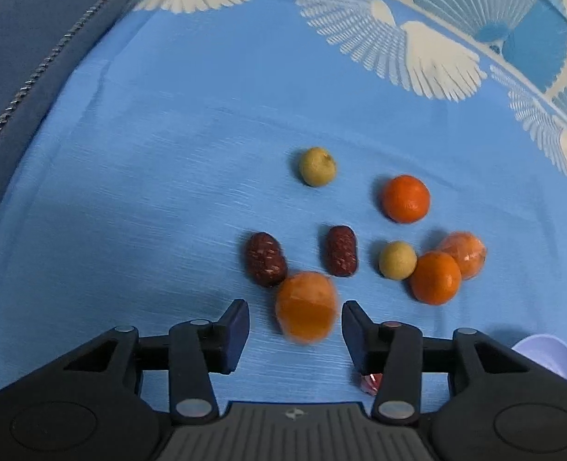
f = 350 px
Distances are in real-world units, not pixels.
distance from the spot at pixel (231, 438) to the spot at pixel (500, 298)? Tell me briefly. Roughly 11.2 inches.
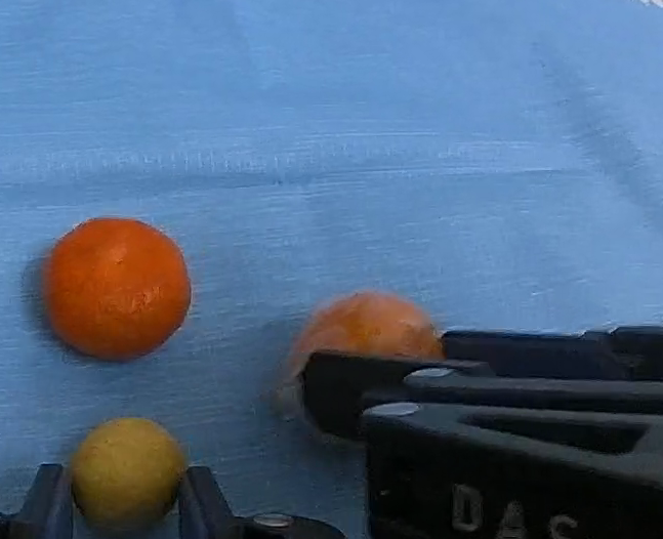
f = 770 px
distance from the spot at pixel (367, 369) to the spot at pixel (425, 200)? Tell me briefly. Roughly 4.0 inches.
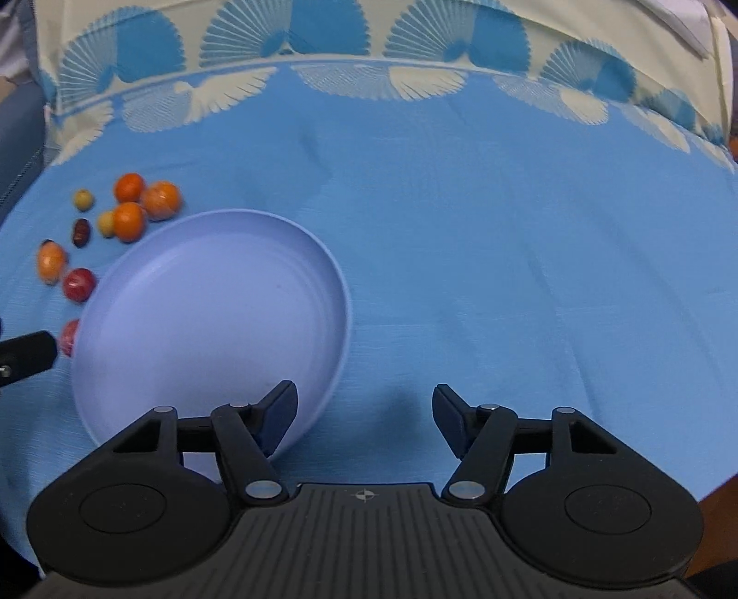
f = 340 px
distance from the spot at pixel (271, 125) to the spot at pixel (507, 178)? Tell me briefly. Roughly 12.1 inches.
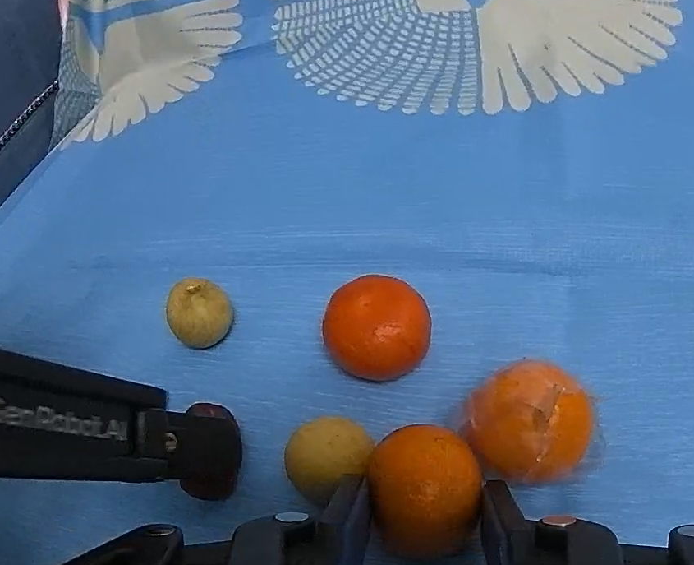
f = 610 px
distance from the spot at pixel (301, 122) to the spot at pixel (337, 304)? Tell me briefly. Roughly 6.2 inches.
